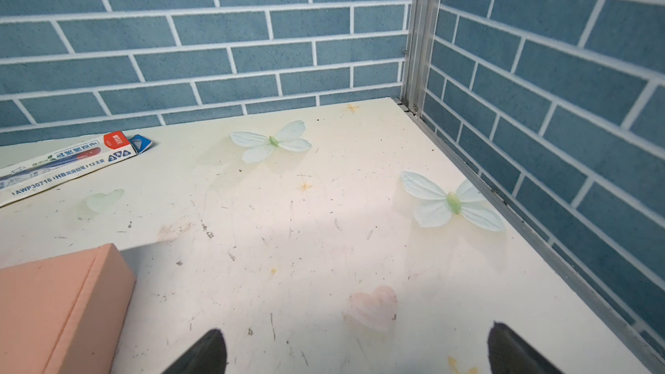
> Tell me how much farther the gripper must advance to line up with the orange paper box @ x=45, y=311. Answer in cm.
5.1 cm.
> Lateral offset, tool tip to the orange paper box? Answer in cm.
18.0 cm left.
